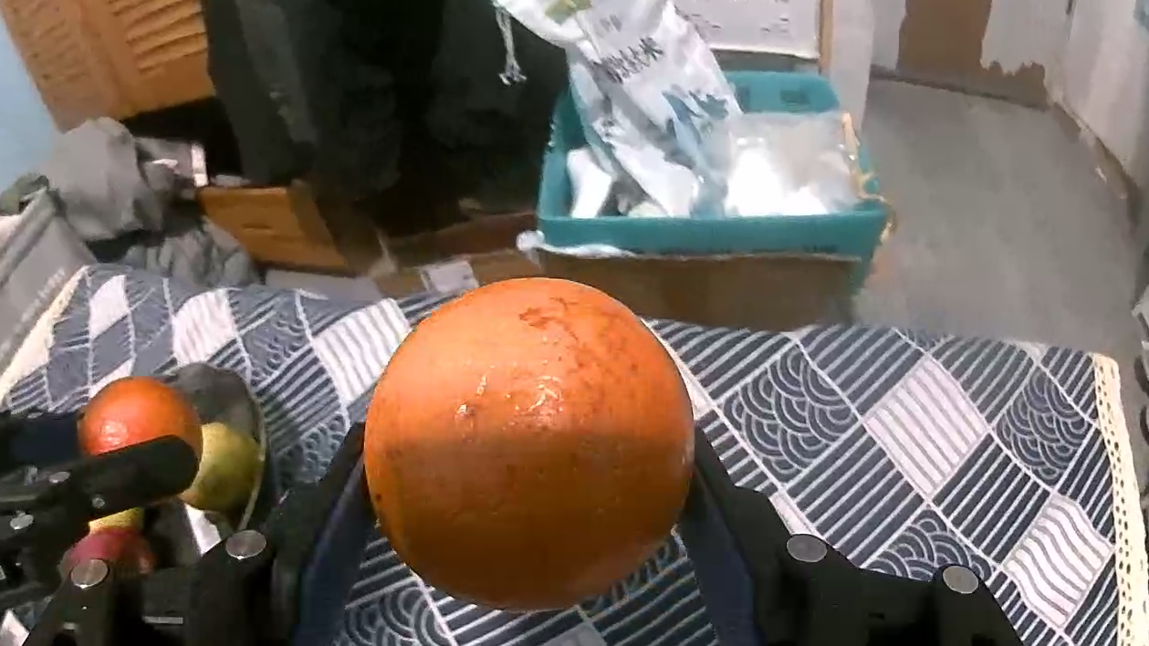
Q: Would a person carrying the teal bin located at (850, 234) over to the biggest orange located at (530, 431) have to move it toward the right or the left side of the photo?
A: left
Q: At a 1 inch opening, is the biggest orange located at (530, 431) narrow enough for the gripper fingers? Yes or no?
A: no
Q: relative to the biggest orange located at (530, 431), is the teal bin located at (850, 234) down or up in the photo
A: up
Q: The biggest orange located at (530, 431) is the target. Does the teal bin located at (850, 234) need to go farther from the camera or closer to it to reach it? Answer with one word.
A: closer
